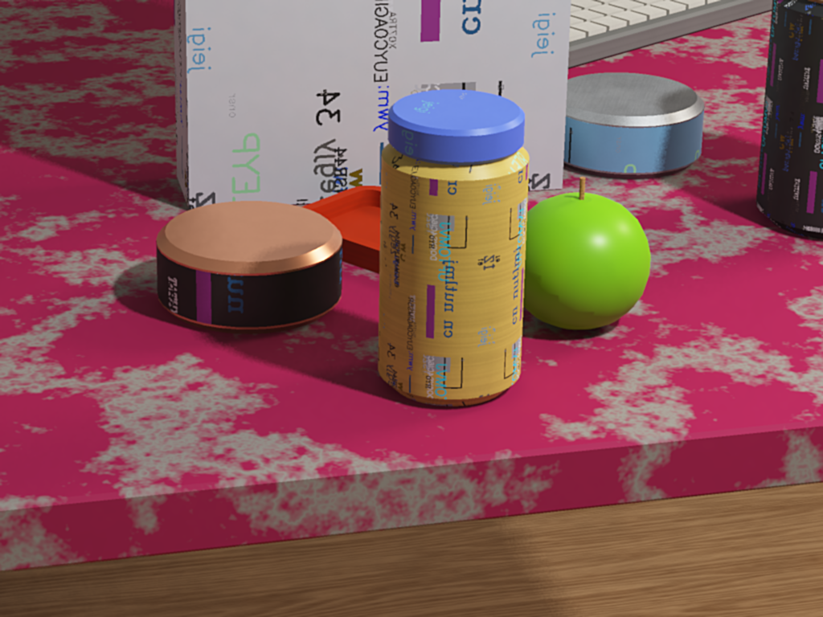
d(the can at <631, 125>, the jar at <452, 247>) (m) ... 0.3
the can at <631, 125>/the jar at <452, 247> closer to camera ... jar
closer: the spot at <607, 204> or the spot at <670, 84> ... spot at <607, 204>
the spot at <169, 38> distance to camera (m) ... 1.5
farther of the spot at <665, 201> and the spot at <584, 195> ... spot at <665, 201>
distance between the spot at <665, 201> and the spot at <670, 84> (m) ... 0.1
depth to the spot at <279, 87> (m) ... 1.2
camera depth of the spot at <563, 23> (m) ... 1.2
